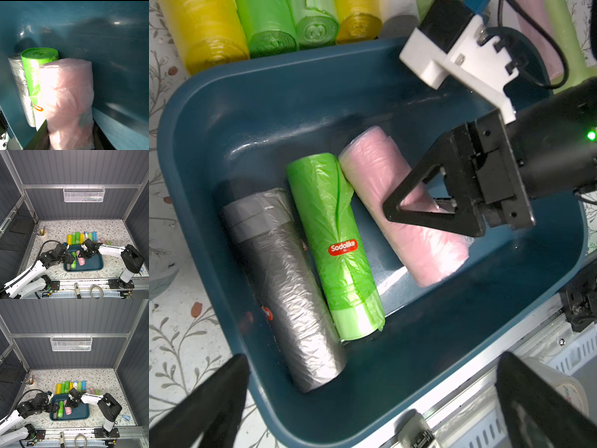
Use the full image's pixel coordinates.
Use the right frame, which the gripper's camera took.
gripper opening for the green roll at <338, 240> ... 1.6in
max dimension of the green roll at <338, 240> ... 5.6in
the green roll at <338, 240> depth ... 7.9in
